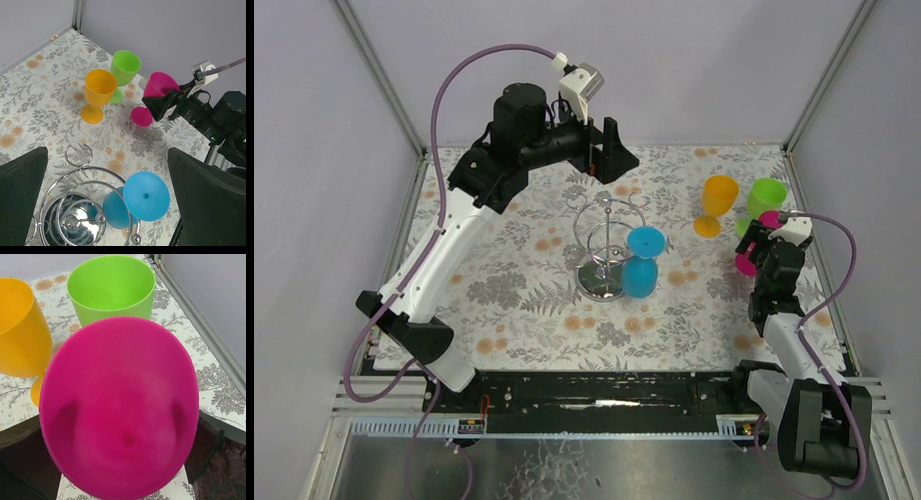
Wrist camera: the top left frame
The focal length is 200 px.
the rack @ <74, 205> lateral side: Left
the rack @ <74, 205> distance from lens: 0.503 m
